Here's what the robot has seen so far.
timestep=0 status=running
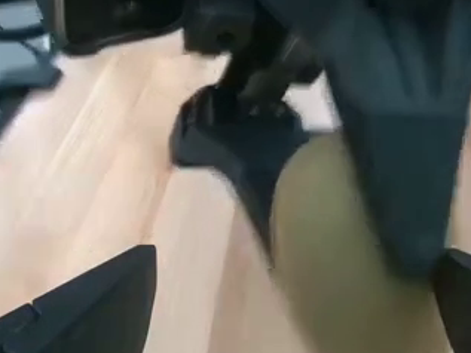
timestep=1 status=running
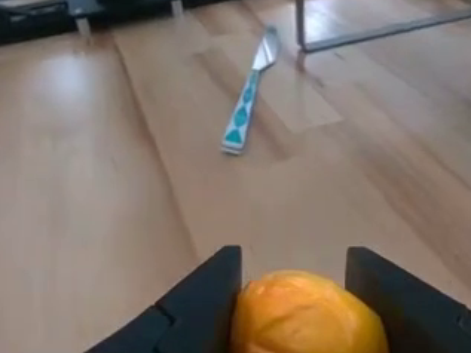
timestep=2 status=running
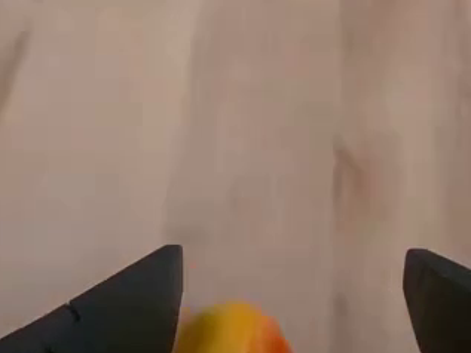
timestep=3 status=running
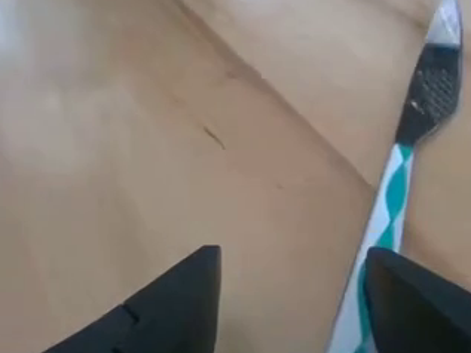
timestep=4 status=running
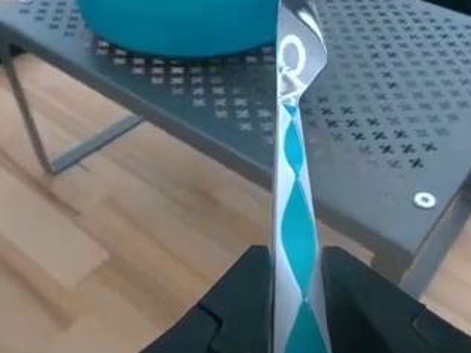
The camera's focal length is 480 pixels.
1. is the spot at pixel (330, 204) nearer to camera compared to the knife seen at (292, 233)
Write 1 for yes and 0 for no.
0
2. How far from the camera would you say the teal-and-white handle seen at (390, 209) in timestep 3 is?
around 13.0 centimetres
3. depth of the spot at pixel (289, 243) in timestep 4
around 10.3 centimetres
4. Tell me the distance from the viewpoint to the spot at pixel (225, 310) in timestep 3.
around 11.6 centimetres
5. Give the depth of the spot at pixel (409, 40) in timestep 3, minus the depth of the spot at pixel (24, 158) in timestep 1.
-16.4 centimetres
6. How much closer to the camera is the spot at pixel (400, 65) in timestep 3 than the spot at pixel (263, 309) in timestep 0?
5.0 centimetres
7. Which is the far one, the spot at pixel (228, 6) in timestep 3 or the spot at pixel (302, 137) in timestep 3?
the spot at pixel (228, 6) in timestep 3
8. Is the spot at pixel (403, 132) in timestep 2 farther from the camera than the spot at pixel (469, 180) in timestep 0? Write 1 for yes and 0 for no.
0
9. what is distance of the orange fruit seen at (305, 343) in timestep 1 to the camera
around 7.3 centimetres
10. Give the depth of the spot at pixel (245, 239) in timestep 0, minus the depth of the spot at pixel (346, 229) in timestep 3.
12.9 centimetres
